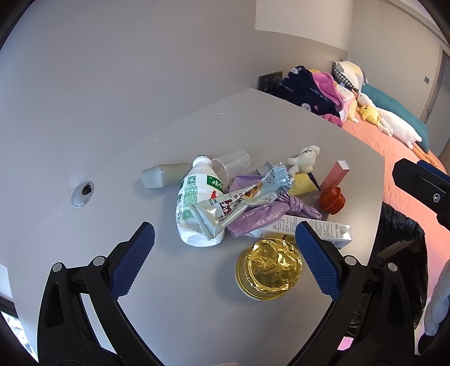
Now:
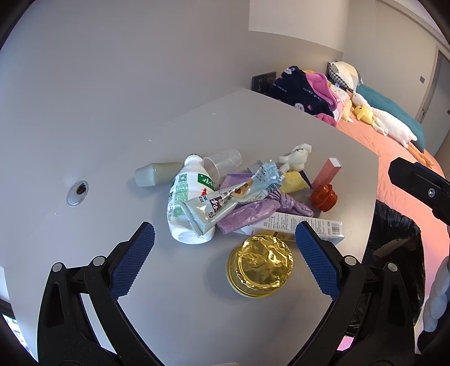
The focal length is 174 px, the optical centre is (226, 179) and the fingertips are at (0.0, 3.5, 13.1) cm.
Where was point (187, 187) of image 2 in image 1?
[196, 190]
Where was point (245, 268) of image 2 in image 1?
[255, 271]
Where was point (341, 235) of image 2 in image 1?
[348, 238]
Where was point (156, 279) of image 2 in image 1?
[163, 281]
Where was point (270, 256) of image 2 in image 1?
[280, 259]
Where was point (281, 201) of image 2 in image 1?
[290, 203]
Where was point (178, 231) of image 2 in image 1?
[187, 234]
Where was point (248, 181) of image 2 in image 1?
[257, 183]
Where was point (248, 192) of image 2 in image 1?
[258, 195]
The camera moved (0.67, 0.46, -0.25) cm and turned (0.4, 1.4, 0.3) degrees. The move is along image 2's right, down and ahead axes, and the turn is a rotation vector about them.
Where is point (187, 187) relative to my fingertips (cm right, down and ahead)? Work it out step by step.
In image 1: (196, 190)
Lens distortion: small
With the camera's turn undone = (196, 190) rotated by (-0.4, -1.4, -0.3) degrees = (192, 191)
Shift in x = 192 - 187 = 5 px, too small to triangulate
Estimated depth ≈ 22.1 cm
Right of the camera = (x - centre x) × depth / focal length = (187 - 226) × 22.1 / 174 = -5.0 cm
Down from the camera = (y - centre y) × depth / focal length = (187 - 179) × 22.1 / 174 = 1.0 cm
Offset = (right, down, depth) - fingertips = (-5.0, 1.0, 22.1) - (0.0, 3.5, 13.1) = (-5.0, -2.5, 9.0) cm
Would closing now pinch that exact spot? no
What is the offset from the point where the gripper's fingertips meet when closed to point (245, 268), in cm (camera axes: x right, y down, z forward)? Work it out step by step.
In image 1: (255, 271)
Lens distortion: too large to triangulate
Estimated depth ≈ 16.3 cm
Right of the camera ≈ 2.1 cm
Down from the camera ≈ 9.3 cm
Offset = (right, down, depth) - fingertips = (2.1, 9.3, 16.3) - (0.0, 3.5, 13.1) = (2.1, 5.8, 3.2) cm
Would closing now pinch that exact spot? no
